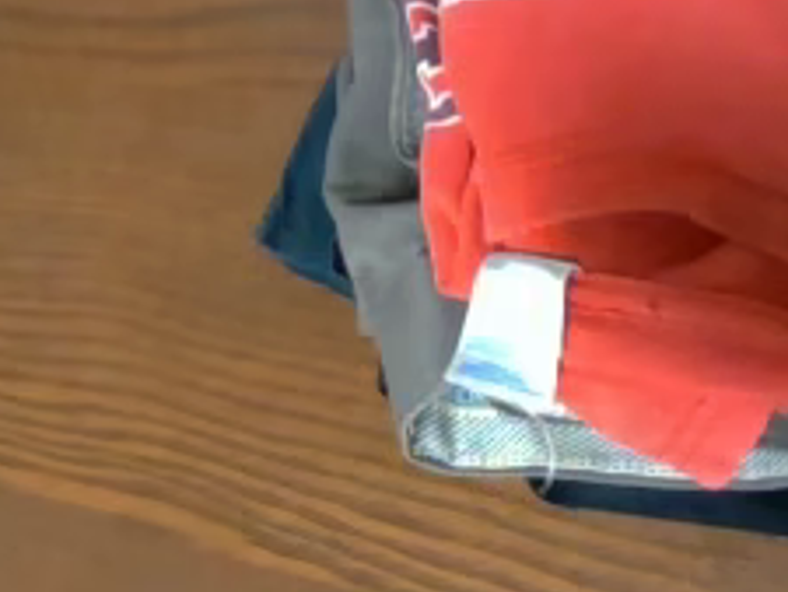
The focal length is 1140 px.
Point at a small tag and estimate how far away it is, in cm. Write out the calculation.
Location: (513, 327)
Edges: (505, 401), (515, 258)
Size in pixels = sqrt((515 - 505)**2 + (401 - 258)**2) = 143 px
True size ~ 3.5 cm
Depth = focal length * true size / size in pixels = 1140 * 3.5 / 143 = 27.9 cm
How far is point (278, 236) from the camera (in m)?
0.421
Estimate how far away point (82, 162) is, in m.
0.513
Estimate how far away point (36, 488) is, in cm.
47.4
